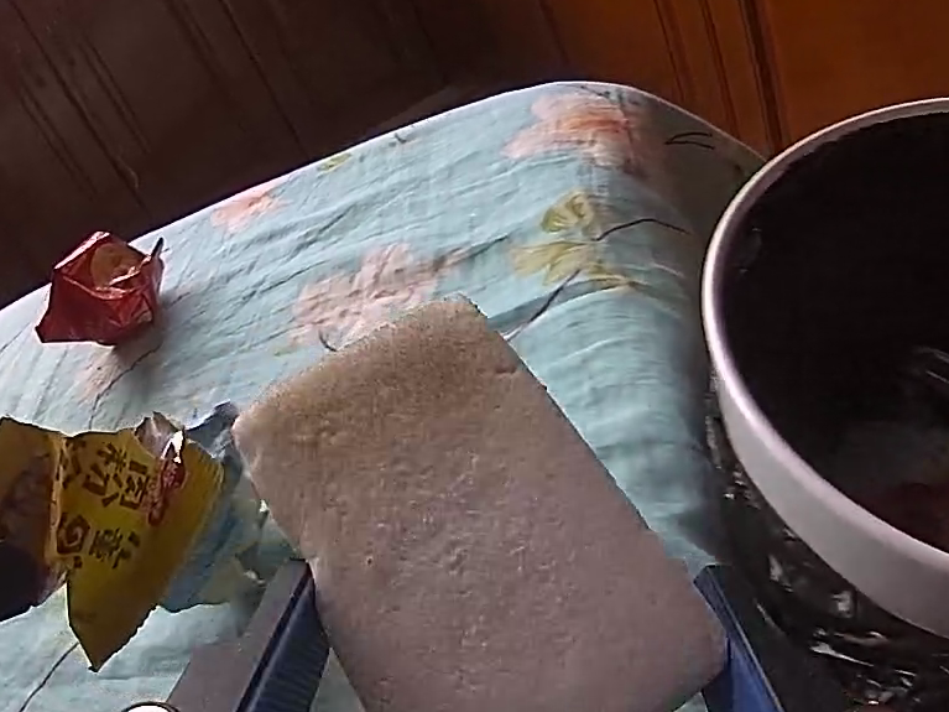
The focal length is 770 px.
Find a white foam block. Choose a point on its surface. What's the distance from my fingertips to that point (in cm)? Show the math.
Where the fingertips would meet: at (510, 586), depth: about 12.9 cm
White foam block: at (474, 556), depth: about 10.8 cm
Forward = object depth - fingertip depth = 10.8 - 12.9 = -2.1 cm
Right of the fingertips: about -0.5 cm
Down from the fingertips: about -1.1 cm
Distance = sqrt(forward^2 + right^2 + down^2) = sqrt((-2.1)^2 + (-0.5)^2 + (-1.1)^2) = 2.4 cm
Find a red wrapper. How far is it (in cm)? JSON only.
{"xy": [107, 292], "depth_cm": 37.1}
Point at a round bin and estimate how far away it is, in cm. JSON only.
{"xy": [749, 421], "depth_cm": 17.3}
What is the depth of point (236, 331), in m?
0.357
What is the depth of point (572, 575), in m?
0.104
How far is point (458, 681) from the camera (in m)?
0.099
